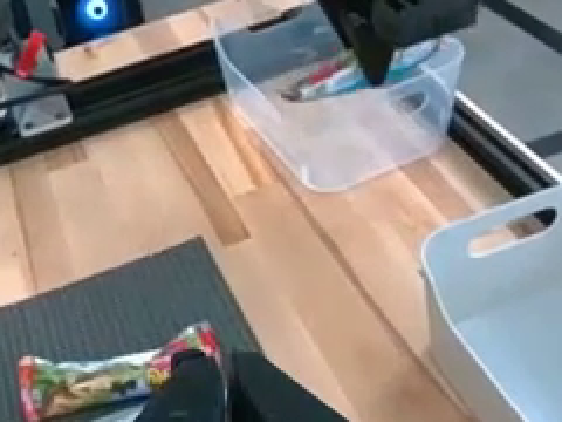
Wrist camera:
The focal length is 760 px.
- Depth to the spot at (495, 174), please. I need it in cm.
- 60.2 centimeters
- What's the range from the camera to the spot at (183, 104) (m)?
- 0.730 meters
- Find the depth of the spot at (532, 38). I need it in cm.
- 241.1 centimeters
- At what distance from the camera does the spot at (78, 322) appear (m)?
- 0.525 meters
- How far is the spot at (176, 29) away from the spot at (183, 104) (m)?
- 0.143 meters
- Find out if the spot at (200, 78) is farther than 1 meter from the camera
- no
